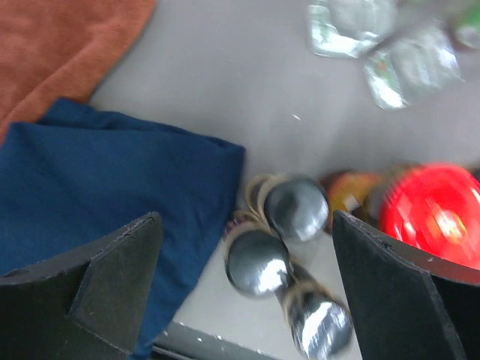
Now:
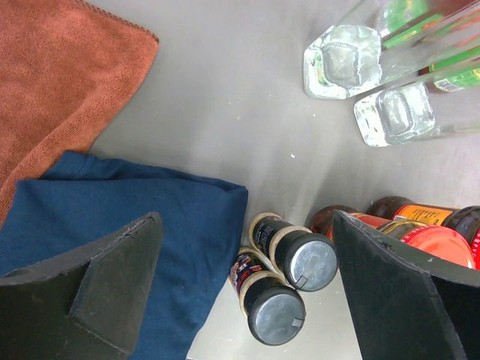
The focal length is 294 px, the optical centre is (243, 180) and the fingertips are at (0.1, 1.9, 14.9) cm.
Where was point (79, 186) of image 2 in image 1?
[72, 132]
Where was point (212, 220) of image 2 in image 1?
[205, 175]
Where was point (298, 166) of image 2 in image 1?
[303, 128]
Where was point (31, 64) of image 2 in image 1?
[34, 15]
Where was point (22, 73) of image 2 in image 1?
[25, 24]
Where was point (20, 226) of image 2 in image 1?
[7, 162]
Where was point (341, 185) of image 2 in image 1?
[349, 150]
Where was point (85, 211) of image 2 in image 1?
[77, 156]
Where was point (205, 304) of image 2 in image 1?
[197, 265]
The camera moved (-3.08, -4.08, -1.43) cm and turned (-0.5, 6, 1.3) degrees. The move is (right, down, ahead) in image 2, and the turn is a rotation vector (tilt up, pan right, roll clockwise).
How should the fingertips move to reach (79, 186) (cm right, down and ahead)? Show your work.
In image 1: (72, 132)
Lens distortion: small
Corrected for the turn = (72, 132) rotated by (0.5, -6, -1.3) degrees = (26, 130)
Parallax in y = 130 − 186 = -56 px
Pixels from centre = 130 − 180 = -50 px
Depth = (focal length × move down − pixels from centre × move ahead) / parallax = (294 × (-4.08) − (-50) × (-1.43)) / (-56) = (-1199.52 − 71.5) / (-56) = -1271.02 / (-56) = 22.7 cm
Right of the camera ≈ -12.9 cm
Down from the camera ≈ 0.5 cm
Offset = (right, down, depth) − fingertips = (-12.9, 0.5, 22.7) − (0.1, 1.9, 14.9) = (-13.0, -1.4, 7.8) cm
Between the fingers? no
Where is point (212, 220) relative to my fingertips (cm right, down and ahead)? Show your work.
In image 1: (205, 175)
Lens distortion: small
Corrected for the turn = (205, 175) rotated by (0.5, -6, -1.3) degrees = (173, 174)
Parallax in y = 174 − 220 = -46 px
Pixels from centre = 174 − 180 = -6 px
Depth = (focal length × move down − pixels from centre × move ahead) / parallax = (294 × (-4.08) − (-6) × (-1.43)) / (-46) = (-1199.52 − 8.58) / (-46) = -1208.1 / (-46) = 26.3 cm
Right of the camera = (x − centre x) × depth / focal length = (212 − 243) × 26.3 / 294 = -2.8 cm
Down from the camera = (y − centre y) × depth / focal length = (220 − 180) × 26.3 / 294 = 3.6 cm
Offset = (right, down, depth) − fingertips = (-2.8, 3.6, 26.3) − (0.1, 1.9, 14.9) = (-2.9, 1.7, 11.4) cm
Between the fingers? no
